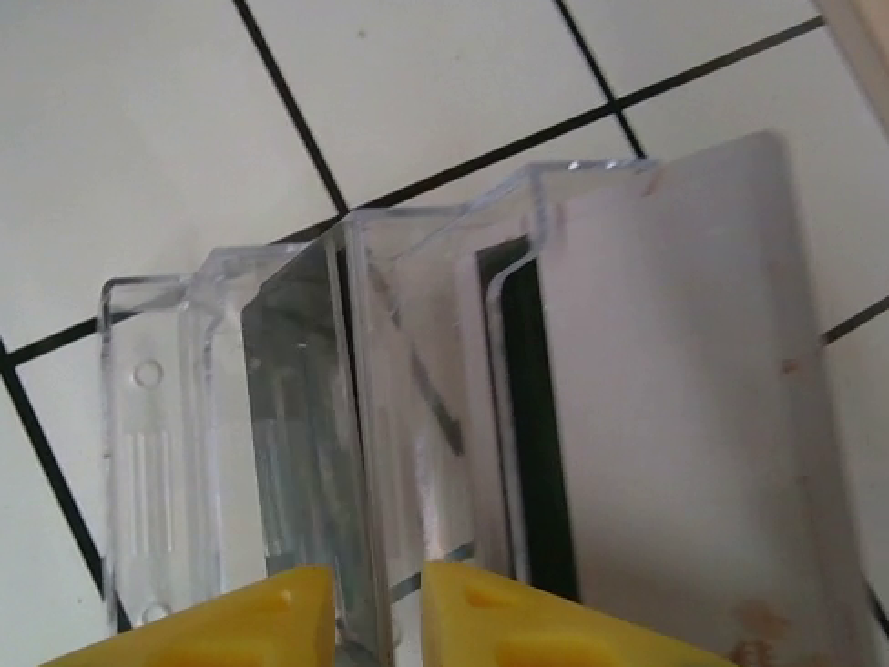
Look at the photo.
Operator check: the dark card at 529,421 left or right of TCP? right
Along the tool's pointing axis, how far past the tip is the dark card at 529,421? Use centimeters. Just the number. 3.4
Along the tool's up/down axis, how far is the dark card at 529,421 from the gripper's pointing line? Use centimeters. up by 0.6
